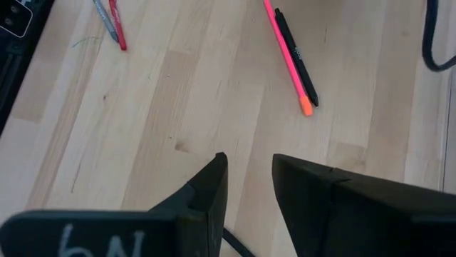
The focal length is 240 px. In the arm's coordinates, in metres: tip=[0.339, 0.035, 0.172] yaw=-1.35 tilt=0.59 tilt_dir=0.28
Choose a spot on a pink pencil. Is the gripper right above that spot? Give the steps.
Pink pencil: pixel (306, 106)
Spot straight below the gripper: (241, 176)
Error right in the image ≈ 0.082 m
Error up in the image ≈ 0.087 m
Image right, in the arm's axes = (cos(yaw), sin(yaw)) = (cos(-1.35), sin(-1.35)) = (0.219, -0.976)
Image up, in the arm's axes = (-sin(yaw), cos(yaw)) = (0.976, 0.219)
Move = error right × image right + error up × image up = 0.082 × (0.219, -0.976) + 0.087 × (0.976, 0.219) = (0.103, -0.061) m
Target = tip + move = (0.339, 0.035) + (0.103, -0.061) = (0.442, -0.026) m
Length of the move = √(0.103² + (-0.061)²) = 0.120 m
Lined up (within 0.02 m)? 0.120 ≥ 0.02, so no
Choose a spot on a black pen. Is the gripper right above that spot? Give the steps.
Black pen: pixel (293, 49)
Spot straight below the gripper: (241, 176)
Error right in the image ≈ 0.070 m
Error up in the image ≈ 0.165 m
Image right, in the arm's axes = (cos(yaw), sin(yaw)) = (cos(-1.35), sin(-1.35)) = (0.219, -0.976)
Image up, in the arm's axes = (-sin(yaw), cos(yaw)) = (0.976, 0.219)
Move = error right × image right + error up × image up = 0.070 × (0.219, -0.976) + 0.165 × (0.976, 0.219) = (0.176, -0.032) m
Target = tip + move = (0.339, 0.035) + (0.176, -0.032) = (0.515, 0.003) m
Length of the move = √(0.176² + (-0.032)²) = 0.179 m
Lined up (within 0.02 m)? 0.179 ≥ 0.02, so no
